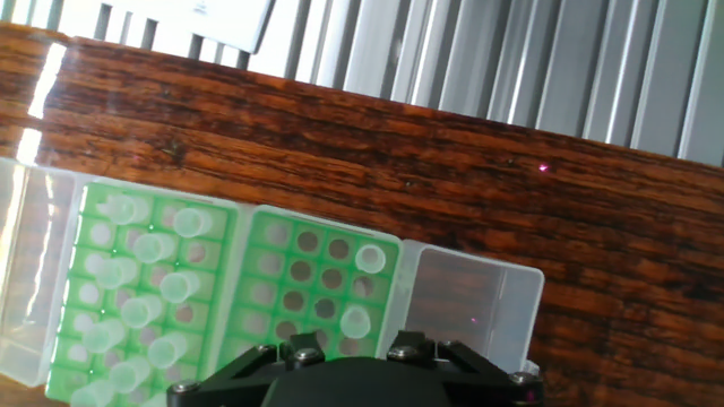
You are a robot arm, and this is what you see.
Find the depth of the surface at (128, 322). Report lengths in centimeters. 26.4
If I'm looking through this camera, how far away is the surface at (378, 197) in centimeters? 41.0
How far are the surface at (55, 373) and the surface at (487, 207) from each other in centimeters? 30.8
Looking at this photo, would you say the surface at (55, 373) is nearer to the camera than the surface at (562, 152)? True or false? True.
What's the depth of the surface at (52, 164) in this frame in centimeters? 41.6
